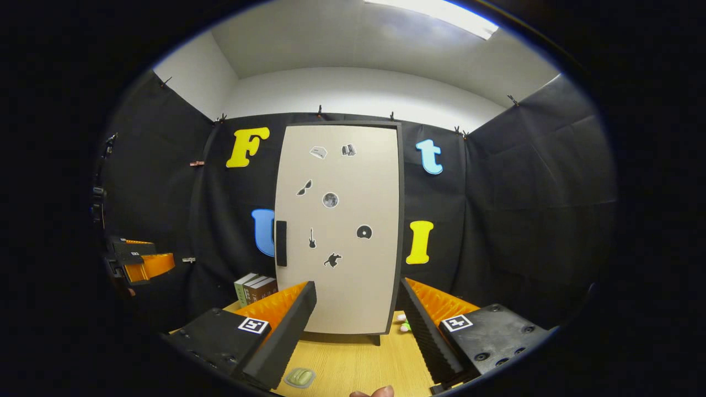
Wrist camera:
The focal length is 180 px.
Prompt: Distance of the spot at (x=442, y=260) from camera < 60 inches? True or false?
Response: True

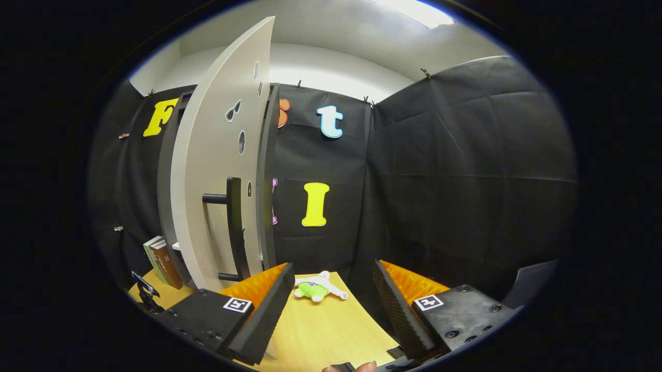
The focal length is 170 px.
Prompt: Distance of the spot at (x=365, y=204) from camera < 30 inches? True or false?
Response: False

